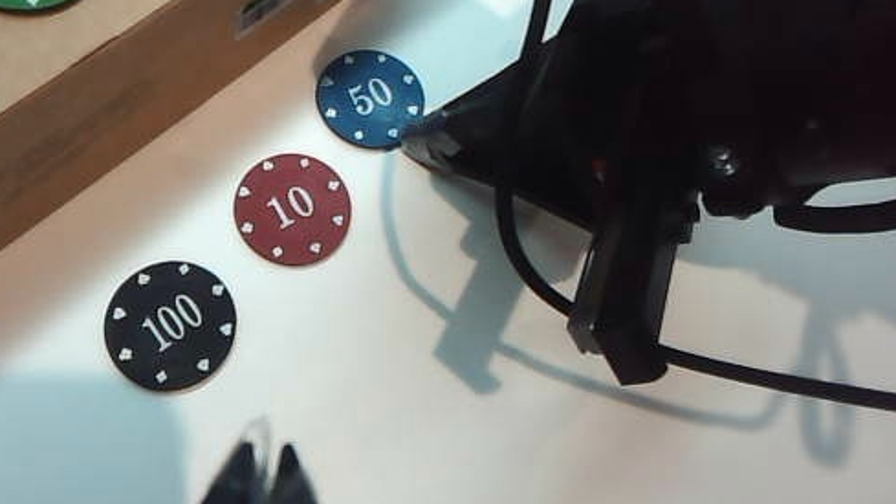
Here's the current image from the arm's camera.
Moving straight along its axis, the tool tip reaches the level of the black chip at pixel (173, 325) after 5.0 in.
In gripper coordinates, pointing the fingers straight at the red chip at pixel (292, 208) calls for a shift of 0.4 in to the left and 2.7 in down.
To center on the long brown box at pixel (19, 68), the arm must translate left.
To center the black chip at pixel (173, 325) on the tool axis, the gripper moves 1.7 in to the left and 3.5 in down.
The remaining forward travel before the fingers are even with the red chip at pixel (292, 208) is 6.4 in.
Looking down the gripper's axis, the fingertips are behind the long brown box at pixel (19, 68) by 4.8 in.
